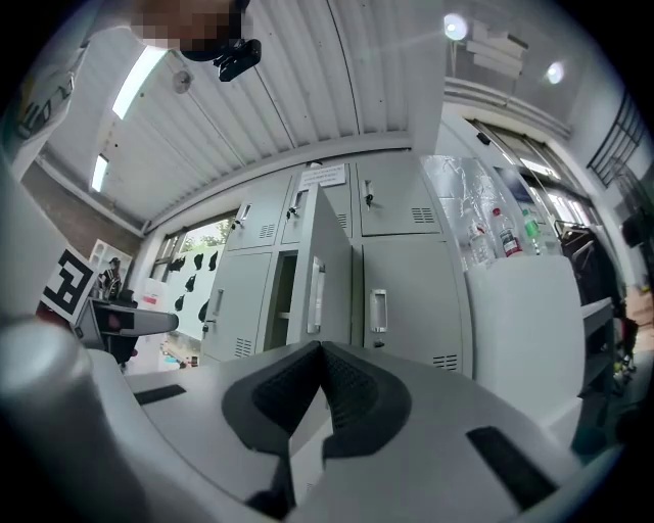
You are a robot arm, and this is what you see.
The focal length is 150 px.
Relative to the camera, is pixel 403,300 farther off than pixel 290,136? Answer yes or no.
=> no
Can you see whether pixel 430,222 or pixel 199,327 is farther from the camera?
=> pixel 199,327
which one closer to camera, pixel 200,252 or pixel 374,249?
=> pixel 374,249
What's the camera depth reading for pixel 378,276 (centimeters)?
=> about 41.0 centimeters
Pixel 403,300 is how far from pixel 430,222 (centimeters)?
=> about 27.3 centimeters
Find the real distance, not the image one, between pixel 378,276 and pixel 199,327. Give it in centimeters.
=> about 192.7 centimeters
